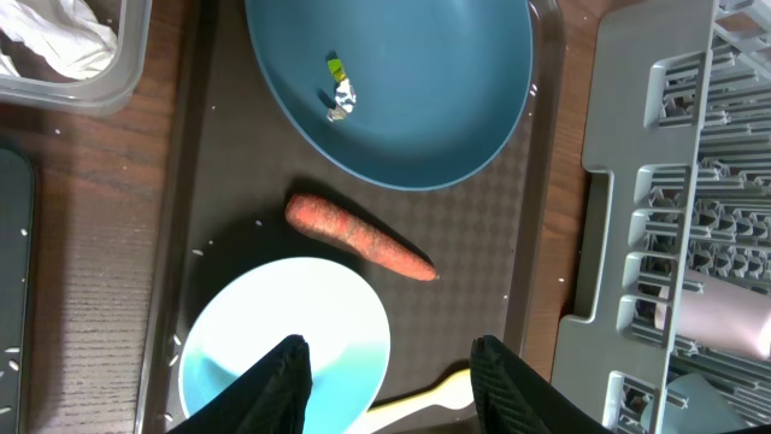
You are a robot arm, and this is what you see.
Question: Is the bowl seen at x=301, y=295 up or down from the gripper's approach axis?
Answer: Down.

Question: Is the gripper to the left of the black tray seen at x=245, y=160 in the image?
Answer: No.

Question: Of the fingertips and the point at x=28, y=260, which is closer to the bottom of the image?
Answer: The fingertips.

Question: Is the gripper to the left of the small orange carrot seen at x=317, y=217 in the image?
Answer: No.

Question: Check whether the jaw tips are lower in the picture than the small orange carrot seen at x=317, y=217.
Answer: Yes.

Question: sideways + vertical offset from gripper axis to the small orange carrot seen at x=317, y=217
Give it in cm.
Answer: 4.4 cm to the left and 3.5 cm down.

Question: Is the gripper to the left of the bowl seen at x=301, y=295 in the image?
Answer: No.

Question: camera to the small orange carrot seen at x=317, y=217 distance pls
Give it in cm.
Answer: 24.4 cm.

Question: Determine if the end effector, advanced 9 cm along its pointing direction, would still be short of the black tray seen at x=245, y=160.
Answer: Yes.

